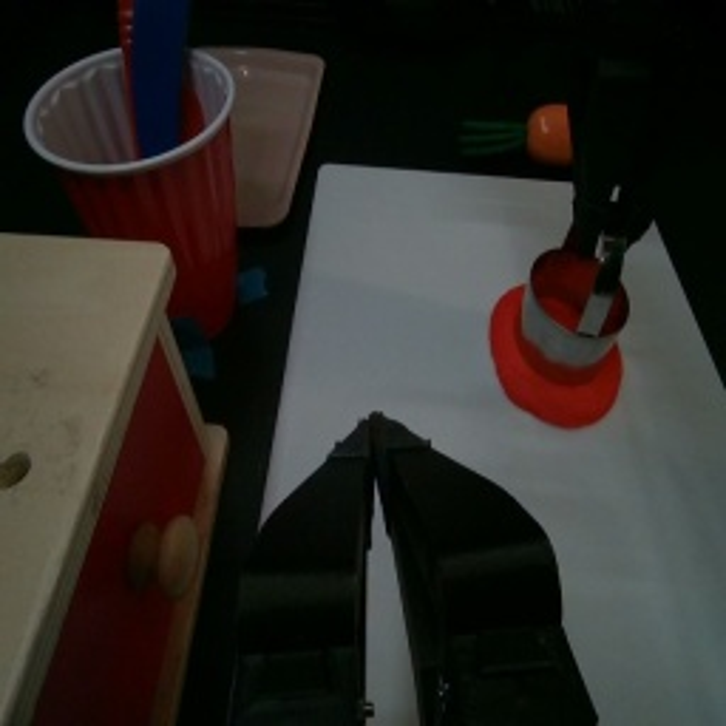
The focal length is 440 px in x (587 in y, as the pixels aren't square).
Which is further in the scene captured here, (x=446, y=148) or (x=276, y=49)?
(x=276, y=49)

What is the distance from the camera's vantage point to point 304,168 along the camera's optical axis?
0.38 metres

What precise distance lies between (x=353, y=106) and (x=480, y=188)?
14.4 centimetres

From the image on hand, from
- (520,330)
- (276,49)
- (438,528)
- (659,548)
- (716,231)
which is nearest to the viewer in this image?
(438,528)

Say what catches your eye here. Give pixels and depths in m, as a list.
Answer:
- blue knife (151, 43): 0.224 m
- cutter (574, 310): 0.248 m
- board (455, 387): 0.266 m
- small orange toy (545, 129): 0.358 m

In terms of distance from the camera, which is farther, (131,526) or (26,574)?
(131,526)

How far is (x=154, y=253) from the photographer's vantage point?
16.6cm

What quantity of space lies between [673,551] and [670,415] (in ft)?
0.22

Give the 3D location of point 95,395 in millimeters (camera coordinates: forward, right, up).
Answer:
(135, -82, -7)

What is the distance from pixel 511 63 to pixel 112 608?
503mm

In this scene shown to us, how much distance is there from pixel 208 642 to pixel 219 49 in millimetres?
441

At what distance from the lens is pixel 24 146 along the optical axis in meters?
0.38

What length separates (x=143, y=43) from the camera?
0.22 m

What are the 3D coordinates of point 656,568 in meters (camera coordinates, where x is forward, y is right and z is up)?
(0.216, 0.145, -0.076)

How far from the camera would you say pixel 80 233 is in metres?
0.33

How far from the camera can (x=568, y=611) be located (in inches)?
8.10

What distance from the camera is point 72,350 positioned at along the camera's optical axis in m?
0.14

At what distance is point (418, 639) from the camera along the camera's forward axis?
0.338 feet
